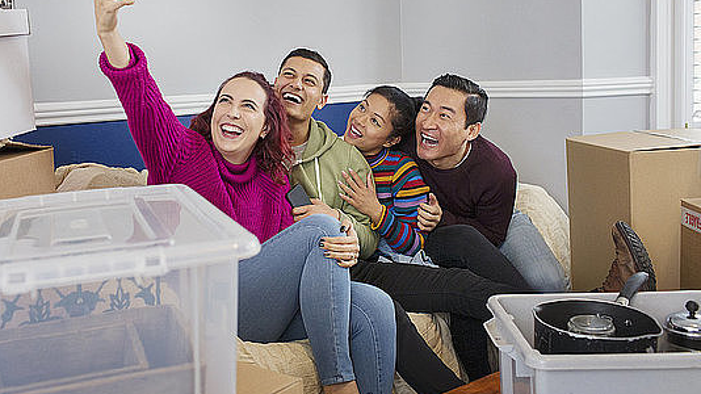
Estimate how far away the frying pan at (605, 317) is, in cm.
110.6
